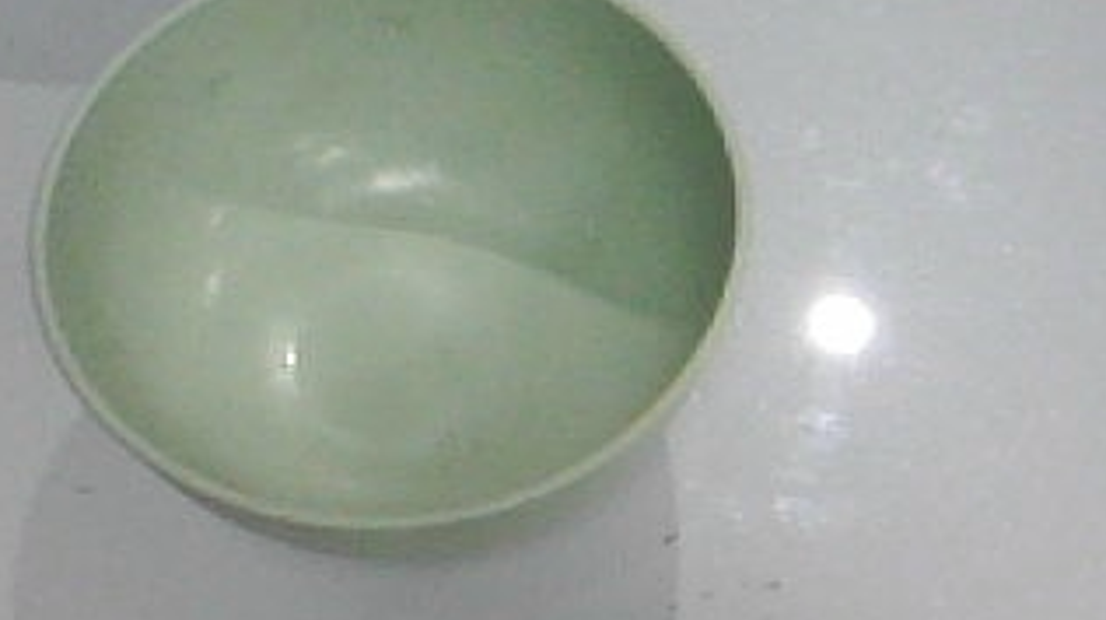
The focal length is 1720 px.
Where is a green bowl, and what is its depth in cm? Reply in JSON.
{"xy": [390, 215], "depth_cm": 38.3}
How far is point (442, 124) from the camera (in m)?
0.37
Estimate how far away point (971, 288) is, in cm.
38.6
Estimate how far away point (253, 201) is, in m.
0.37
